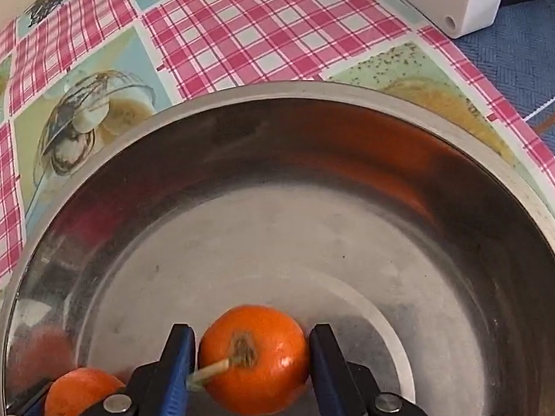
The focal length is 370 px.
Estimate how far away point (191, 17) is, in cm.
19.3
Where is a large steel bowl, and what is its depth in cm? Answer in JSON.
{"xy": [348, 209], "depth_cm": 13.4}
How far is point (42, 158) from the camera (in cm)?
19.8
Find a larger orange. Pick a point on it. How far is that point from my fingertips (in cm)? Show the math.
Where the fingertips would meet: at (251, 342), depth ≈ 12.9 cm
Larger orange: at (265, 346), depth ≈ 10.2 cm
Ahead = object depth − fingertip depth = 10.2 − 12.9 = -2.7 cm
Right of the fingertips ≈ 0.4 cm
Down from the fingertips ≈ -0.6 cm
Straight-line distance = √(ahead² + right² + down²) = √((-2.7)² + 0.4² + (-0.6)²) = 2.8 cm
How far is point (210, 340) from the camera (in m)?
0.108
